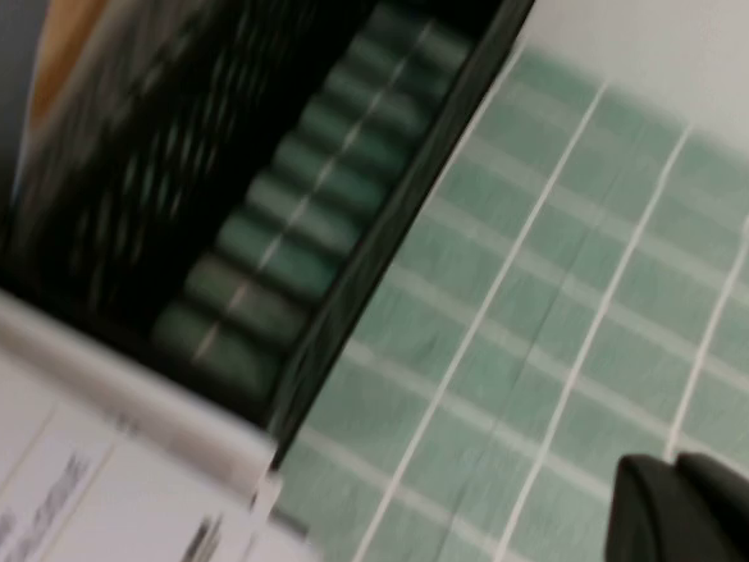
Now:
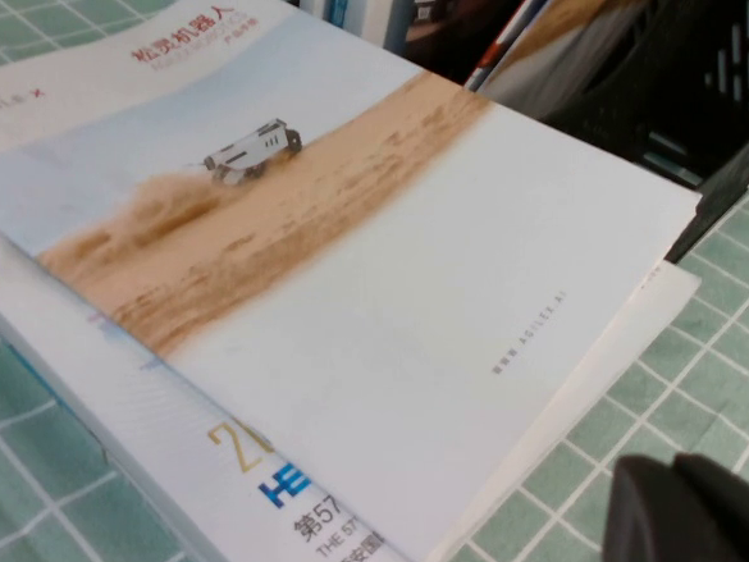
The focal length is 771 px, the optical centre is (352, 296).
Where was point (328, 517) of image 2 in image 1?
out of view
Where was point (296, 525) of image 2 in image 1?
out of view
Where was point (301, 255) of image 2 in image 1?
out of view
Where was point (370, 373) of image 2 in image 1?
out of view
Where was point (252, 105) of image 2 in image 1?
out of view
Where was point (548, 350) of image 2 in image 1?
out of view
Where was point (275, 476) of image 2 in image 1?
out of view
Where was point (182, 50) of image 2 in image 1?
out of view
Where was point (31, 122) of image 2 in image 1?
out of view
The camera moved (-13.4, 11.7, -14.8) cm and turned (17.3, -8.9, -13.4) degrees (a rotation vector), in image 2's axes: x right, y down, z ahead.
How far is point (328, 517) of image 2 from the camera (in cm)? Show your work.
In image 1: out of view, so can't triangulate
Depth by eye ≈ 23.6 cm
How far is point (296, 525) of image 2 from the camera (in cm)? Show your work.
In image 1: out of view, so can't triangulate
Depth by eye ≈ 23.3 cm
